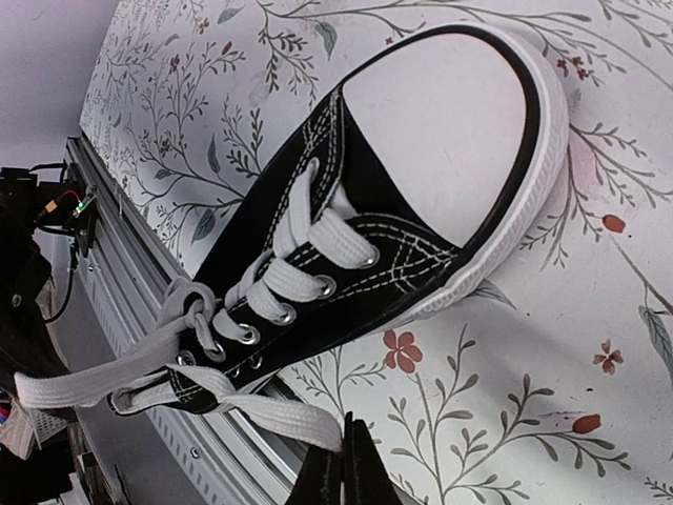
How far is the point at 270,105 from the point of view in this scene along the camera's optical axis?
185 mm

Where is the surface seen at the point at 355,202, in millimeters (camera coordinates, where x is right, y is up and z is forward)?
(5, 14, 103)

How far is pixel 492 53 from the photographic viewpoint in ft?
0.257

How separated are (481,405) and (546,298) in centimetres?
4.8

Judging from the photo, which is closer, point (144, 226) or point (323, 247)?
point (323, 247)

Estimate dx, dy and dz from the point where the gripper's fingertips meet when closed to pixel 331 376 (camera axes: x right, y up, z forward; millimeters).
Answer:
(-4, -7, 69)

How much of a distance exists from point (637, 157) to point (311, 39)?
0.161 m

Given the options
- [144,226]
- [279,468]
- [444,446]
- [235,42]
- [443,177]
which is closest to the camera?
[443,177]

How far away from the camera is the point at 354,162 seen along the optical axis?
0.343ft

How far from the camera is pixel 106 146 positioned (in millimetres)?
360

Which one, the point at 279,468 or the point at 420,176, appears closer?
the point at 420,176

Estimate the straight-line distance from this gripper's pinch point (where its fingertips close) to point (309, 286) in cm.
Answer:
4.4

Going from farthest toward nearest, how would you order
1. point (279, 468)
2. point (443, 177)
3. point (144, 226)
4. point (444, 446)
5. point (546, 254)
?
point (144, 226), point (279, 468), point (444, 446), point (546, 254), point (443, 177)

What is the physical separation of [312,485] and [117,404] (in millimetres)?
161

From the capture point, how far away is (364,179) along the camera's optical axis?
101mm

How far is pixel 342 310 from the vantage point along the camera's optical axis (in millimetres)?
117

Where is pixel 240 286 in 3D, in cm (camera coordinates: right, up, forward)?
(-3.4, -1.3, 12.2)

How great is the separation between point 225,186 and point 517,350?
179 millimetres

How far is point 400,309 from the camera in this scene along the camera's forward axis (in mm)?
108

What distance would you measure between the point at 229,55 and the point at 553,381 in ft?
0.834

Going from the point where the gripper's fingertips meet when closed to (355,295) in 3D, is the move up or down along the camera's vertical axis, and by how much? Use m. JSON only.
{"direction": "up", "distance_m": 0.038}

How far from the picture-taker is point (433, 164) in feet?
0.287

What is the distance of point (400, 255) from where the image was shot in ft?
0.325

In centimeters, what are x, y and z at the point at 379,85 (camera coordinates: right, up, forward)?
(1.2, 5.0, 10.0)

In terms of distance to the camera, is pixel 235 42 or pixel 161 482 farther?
pixel 161 482

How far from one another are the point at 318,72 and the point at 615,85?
0.135 m

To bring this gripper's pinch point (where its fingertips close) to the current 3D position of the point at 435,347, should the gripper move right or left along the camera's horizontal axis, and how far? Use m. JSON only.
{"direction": "right", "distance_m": 0.036}
